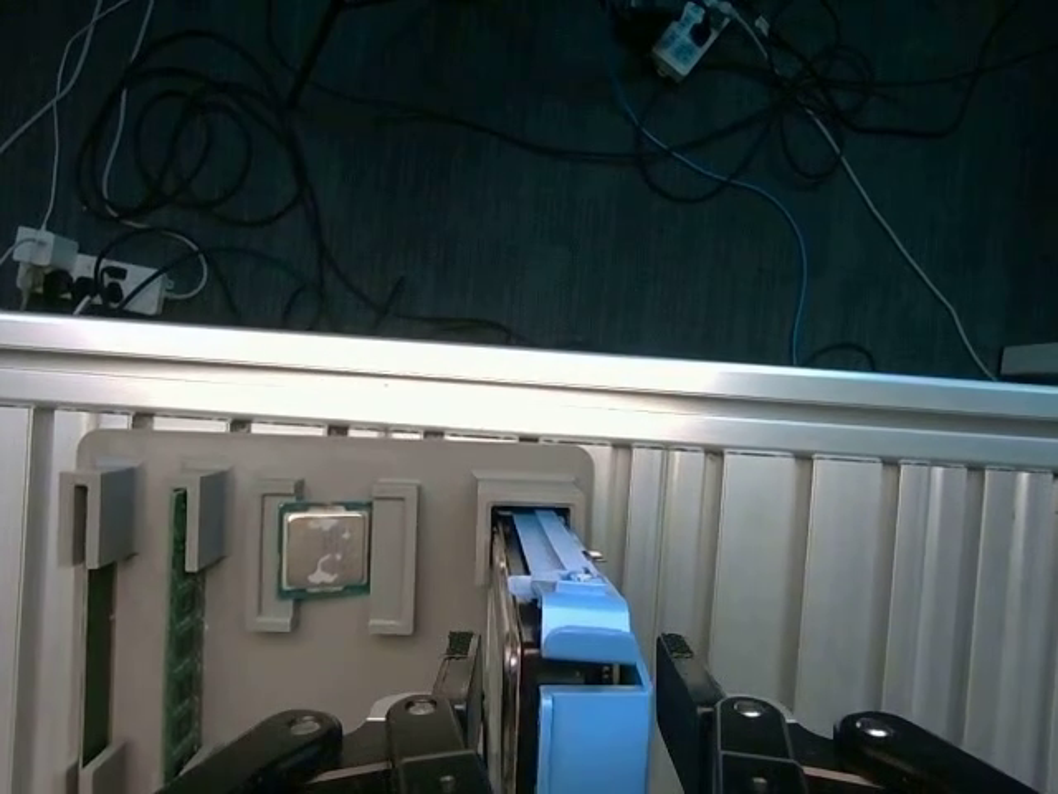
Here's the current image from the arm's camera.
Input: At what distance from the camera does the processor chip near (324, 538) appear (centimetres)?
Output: 25.4 centimetres.
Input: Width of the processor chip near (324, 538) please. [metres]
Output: 0.033 metres.
